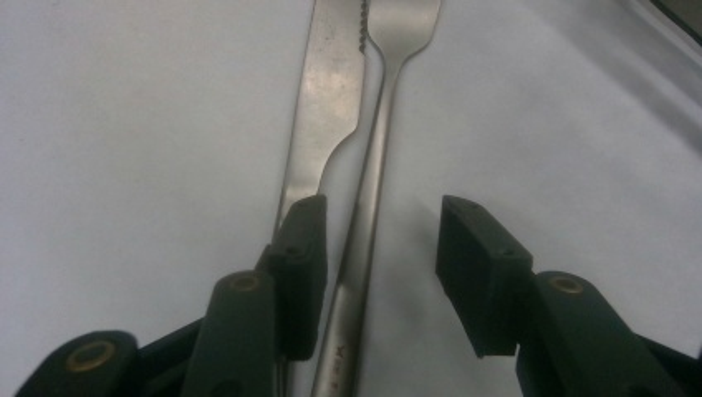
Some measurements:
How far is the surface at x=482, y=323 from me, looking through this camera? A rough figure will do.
It's 7 cm away.
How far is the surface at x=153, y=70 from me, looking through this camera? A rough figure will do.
It's 12 cm away.
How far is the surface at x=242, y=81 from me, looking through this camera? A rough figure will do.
It's 12 cm away.
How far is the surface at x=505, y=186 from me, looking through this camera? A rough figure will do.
It's 12 cm away.
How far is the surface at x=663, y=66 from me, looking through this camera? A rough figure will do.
It's 12 cm away.
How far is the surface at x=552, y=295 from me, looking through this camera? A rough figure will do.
It's 6 cm away.
